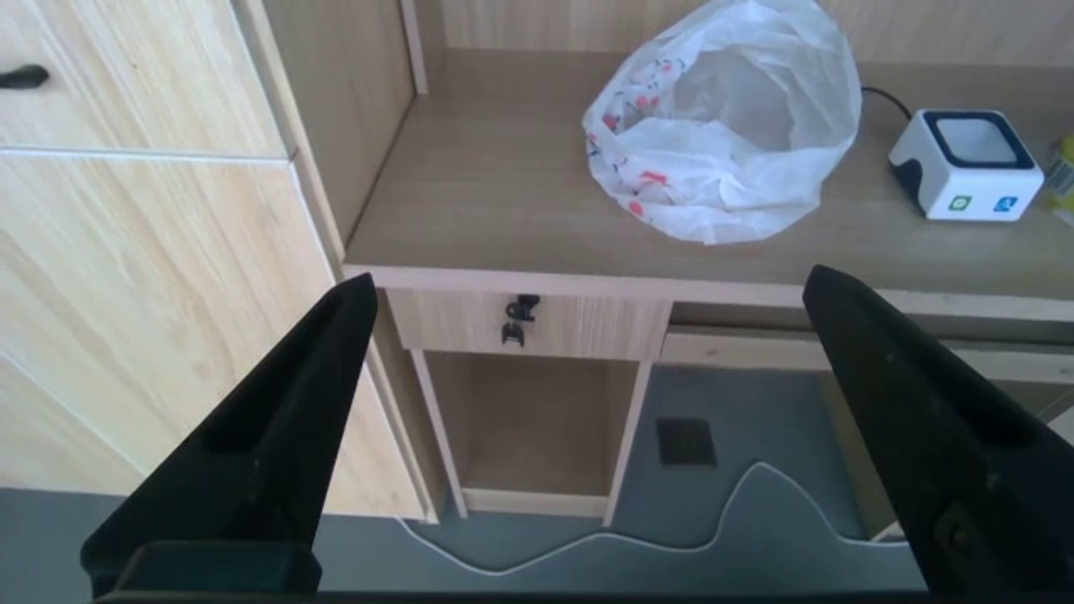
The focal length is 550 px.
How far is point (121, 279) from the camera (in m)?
0.53
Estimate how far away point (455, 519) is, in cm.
101.2
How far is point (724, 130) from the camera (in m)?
0.52
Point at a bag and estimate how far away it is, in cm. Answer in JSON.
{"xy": [710, 148], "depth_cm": 49.5}
